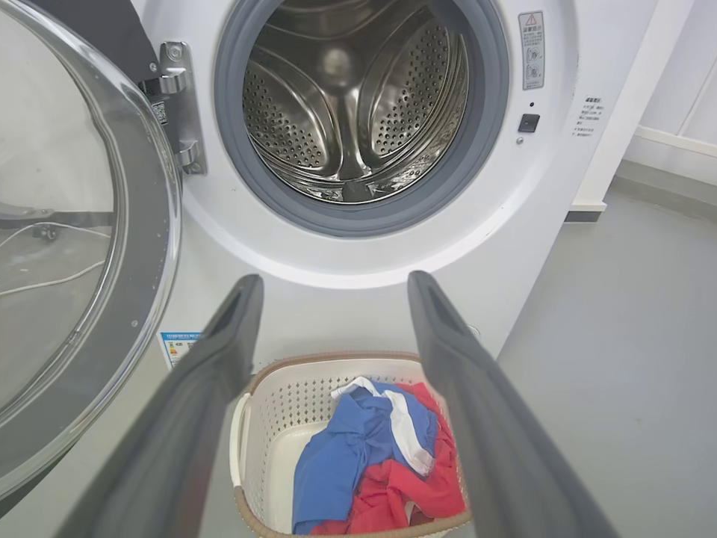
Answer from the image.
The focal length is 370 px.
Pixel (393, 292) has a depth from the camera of 0.571 meters.
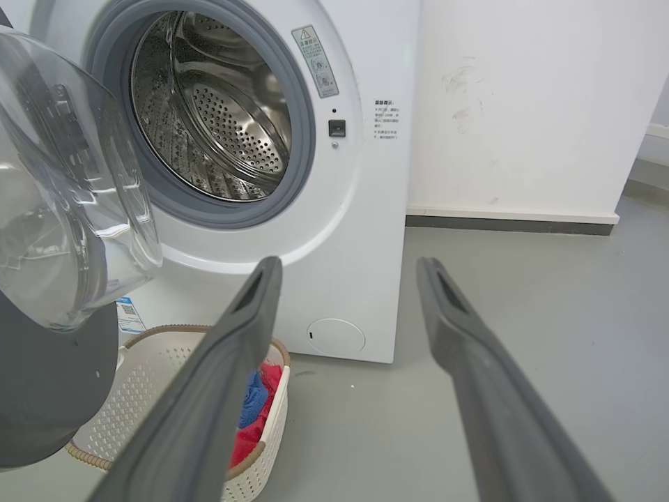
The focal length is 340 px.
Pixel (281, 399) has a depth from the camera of 0.482 meters.
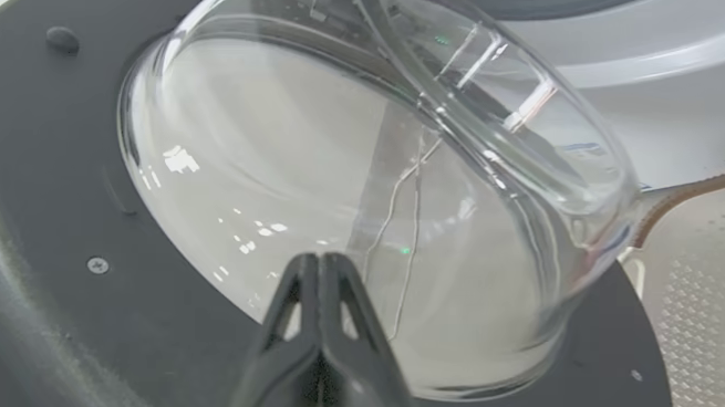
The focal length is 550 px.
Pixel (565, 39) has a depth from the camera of 0.490 meters.
